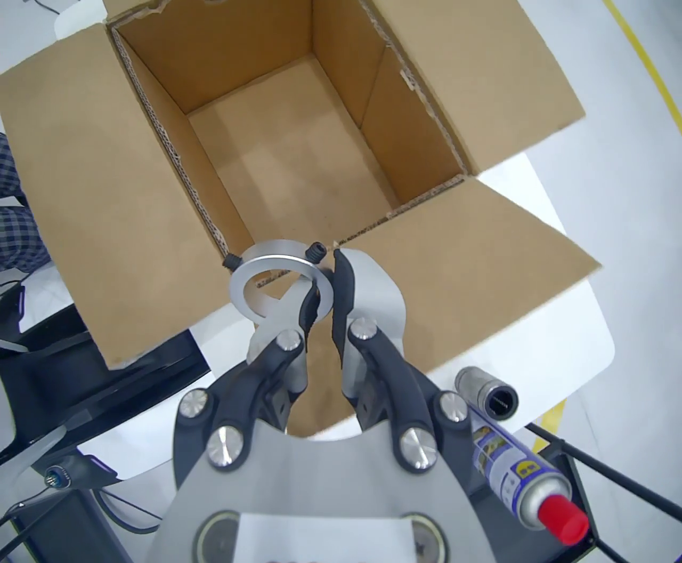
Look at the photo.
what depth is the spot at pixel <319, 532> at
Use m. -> 0.043 meters.
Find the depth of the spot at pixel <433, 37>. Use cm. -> 22.0 centimeters.
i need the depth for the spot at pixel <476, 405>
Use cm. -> 32.9 centimeters.
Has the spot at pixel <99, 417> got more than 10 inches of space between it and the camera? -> Yep.
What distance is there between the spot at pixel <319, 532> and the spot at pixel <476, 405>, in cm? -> 37.5 centimeters.
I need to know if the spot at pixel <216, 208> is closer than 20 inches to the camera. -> Yep.
